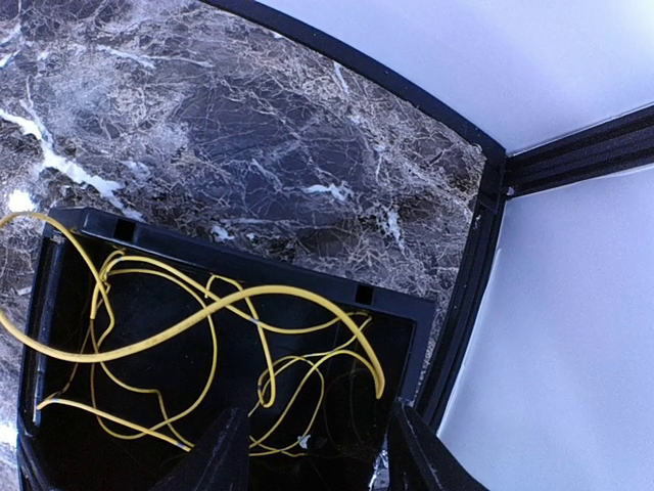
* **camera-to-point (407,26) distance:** 21.1 cm
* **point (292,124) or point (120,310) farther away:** Point (292,124)
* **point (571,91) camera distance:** 19.3 cm
